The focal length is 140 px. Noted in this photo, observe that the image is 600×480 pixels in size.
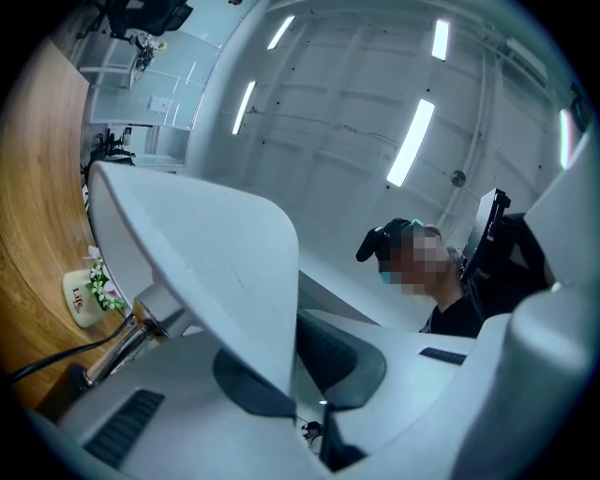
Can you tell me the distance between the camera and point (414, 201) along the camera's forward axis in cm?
175.3

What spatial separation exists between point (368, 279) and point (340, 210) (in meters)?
1.260

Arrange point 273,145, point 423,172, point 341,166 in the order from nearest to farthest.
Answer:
point 423,172, point 341,166, point 273,145

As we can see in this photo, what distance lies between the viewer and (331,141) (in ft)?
7.195

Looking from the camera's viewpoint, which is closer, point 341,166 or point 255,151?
point 341,166

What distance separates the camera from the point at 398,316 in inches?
55.20

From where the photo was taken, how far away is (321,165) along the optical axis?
7.900ft

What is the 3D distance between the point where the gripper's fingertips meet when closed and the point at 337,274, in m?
1.735

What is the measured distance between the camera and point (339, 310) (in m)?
1.433

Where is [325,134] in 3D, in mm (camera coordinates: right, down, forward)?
(482, -1919, 2204)

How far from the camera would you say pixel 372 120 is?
5.813ft

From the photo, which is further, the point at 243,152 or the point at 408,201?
the point at 243,152

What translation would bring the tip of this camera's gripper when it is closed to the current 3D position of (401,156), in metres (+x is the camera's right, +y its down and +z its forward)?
(1.067, -0.934, 1.055)

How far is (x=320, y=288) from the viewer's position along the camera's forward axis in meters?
1.480

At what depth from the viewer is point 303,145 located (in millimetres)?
2460

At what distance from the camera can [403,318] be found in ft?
4.559

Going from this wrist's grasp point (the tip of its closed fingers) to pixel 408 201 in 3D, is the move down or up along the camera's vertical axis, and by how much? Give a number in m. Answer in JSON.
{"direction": "up", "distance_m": 0.646}

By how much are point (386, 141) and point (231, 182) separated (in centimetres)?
333.0

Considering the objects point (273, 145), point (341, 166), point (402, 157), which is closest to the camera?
point (402, 157)

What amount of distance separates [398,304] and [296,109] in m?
3.883

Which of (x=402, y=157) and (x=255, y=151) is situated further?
(x=255, y=151)

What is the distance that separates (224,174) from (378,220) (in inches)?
148.45

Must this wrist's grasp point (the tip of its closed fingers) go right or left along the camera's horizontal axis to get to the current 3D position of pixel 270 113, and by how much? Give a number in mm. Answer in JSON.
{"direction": "left", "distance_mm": 641}

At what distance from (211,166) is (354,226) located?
3.726 metres

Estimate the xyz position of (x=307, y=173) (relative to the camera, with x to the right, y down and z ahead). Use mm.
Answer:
(167, -1269, 2569)

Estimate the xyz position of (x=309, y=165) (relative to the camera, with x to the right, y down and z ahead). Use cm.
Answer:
(20.2, -142.2, 251.4)

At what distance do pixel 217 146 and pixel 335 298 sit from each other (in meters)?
4.087
